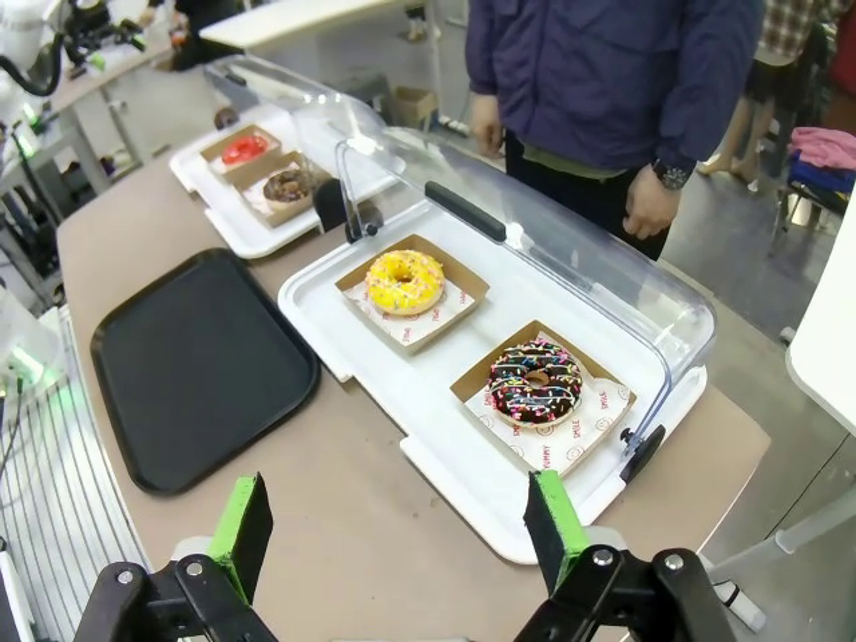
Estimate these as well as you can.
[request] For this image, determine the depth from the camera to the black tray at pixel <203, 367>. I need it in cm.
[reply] approximately 56.3 cm
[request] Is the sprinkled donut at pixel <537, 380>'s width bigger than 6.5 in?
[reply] no
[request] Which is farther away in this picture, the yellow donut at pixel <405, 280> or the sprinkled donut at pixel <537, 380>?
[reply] the yellow donut
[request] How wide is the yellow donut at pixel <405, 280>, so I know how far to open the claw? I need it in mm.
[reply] approximately 89 mm
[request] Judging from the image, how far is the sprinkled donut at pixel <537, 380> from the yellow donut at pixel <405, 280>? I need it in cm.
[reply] approximately 21.4 cm
